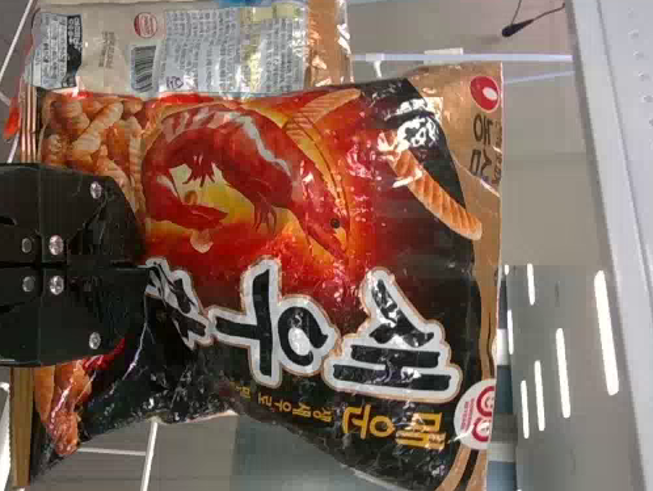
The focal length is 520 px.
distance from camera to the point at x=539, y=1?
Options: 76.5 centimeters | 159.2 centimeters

159.2 centimeters

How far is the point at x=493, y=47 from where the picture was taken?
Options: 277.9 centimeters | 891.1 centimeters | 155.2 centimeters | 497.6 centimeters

155.2 centimeters

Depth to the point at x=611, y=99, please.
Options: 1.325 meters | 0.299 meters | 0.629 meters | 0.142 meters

0.299 meters

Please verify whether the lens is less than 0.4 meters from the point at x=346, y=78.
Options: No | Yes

Yes

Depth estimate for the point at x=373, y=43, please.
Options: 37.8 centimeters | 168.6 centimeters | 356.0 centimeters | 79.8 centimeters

168.6 centimeters

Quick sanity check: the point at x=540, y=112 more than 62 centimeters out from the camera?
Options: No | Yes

Yes

